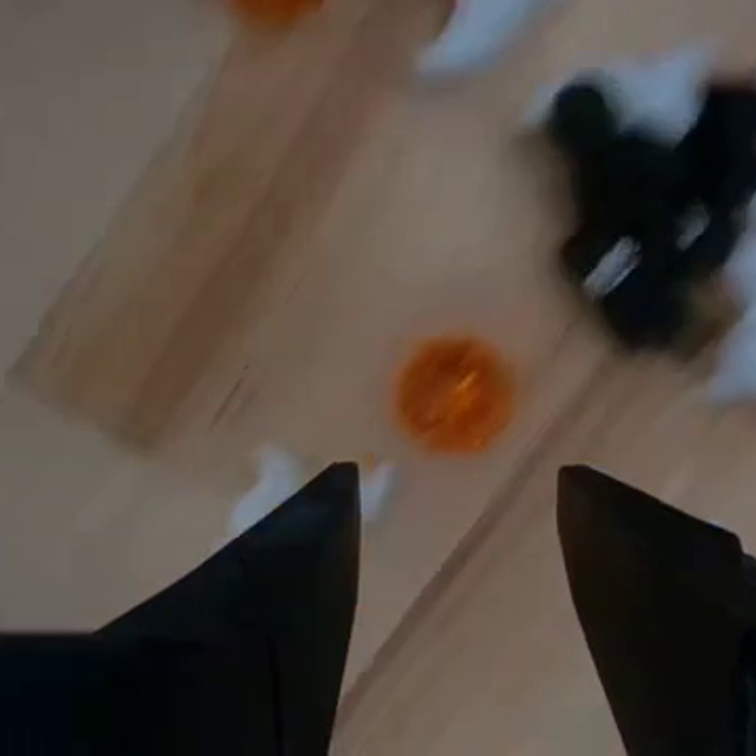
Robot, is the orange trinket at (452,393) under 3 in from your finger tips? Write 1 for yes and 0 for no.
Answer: 1
